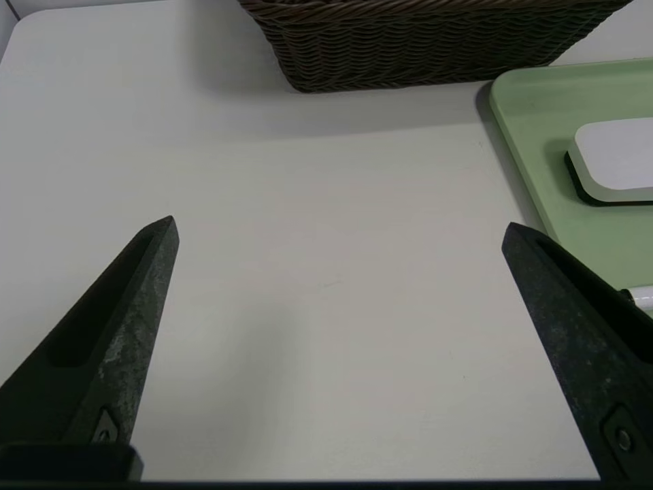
range to pixel (486, 343) (centimeters) = 27
pixel (269, 394) z distance from camera (centimeters) = 25
farther from viewpoint pixel (445, 143) vs pixel (424, 284) = pixel (445, 143)
measured depth of pixel (43, 249) (centimeters) = 29
pixel (92, 265) distance from viewpoint (centimeters) = 29
